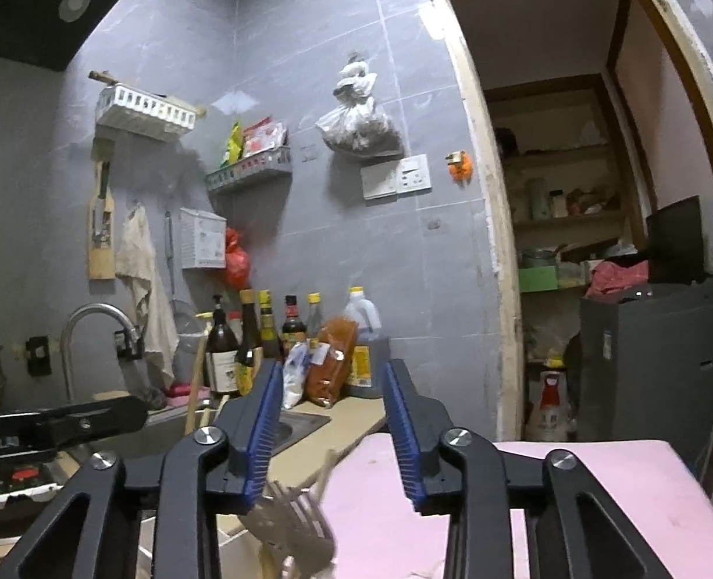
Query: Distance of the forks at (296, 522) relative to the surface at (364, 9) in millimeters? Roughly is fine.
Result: The distance is about 1190 mm.
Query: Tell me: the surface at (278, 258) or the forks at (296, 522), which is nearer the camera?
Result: The forks at (296, 522) are nearer the lens.
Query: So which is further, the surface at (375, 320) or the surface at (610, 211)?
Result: The surface at (610, 211) is further.
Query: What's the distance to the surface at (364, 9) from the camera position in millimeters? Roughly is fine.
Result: Maybe 842 mm.
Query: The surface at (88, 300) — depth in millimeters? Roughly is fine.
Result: About 627 mm.
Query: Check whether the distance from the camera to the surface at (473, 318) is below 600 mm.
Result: No.
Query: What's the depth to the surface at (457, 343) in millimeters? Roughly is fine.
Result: Approximately 790 mm.
